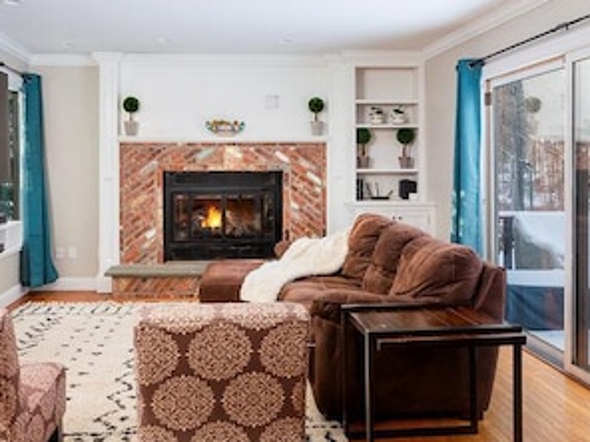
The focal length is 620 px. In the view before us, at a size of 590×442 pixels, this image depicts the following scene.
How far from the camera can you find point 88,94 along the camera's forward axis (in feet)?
20.7

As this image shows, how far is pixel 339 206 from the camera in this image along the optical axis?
21.3 feet

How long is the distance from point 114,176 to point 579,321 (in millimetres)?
4313

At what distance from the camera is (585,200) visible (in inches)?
155

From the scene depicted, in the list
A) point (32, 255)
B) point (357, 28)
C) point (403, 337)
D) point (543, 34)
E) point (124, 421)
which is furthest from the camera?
point (32, 255)

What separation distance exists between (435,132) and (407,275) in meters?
2.94

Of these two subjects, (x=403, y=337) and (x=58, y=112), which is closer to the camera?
(x=403, y=337)

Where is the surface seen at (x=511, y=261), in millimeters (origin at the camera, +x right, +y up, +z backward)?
(1673, -302, -5068)

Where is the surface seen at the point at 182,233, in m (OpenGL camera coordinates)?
(-1.19, -0.12, -6.46)

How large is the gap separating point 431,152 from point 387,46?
1.13m

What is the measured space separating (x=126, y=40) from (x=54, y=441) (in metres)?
3.87

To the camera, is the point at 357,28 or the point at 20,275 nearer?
the point at 357,28

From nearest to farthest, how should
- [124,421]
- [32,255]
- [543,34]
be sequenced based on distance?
[124,421] < [543,34] < [32,255]

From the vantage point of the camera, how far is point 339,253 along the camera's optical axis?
189 inches

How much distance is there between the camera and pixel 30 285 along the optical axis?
6188 millimetres

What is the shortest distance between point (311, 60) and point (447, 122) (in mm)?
1592

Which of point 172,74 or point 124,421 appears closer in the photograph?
point 124,421

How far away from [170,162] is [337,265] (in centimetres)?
243

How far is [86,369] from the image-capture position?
3909mm

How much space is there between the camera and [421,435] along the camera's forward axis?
3.16 meters

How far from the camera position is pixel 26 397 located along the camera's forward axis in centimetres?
224

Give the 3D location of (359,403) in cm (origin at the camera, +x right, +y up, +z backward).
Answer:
(31, -89, -322)

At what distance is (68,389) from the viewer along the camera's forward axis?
357cm
